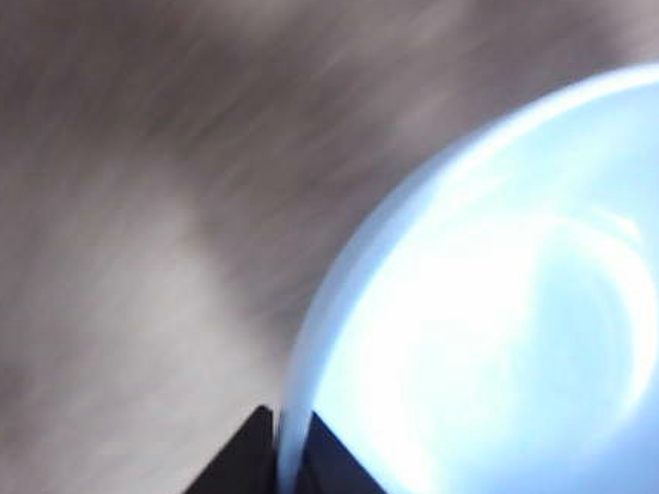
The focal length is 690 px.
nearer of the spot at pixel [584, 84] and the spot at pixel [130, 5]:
the spot at pixel [584, 84]
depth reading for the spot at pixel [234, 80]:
0.177 meters
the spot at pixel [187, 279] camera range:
0.181 meters
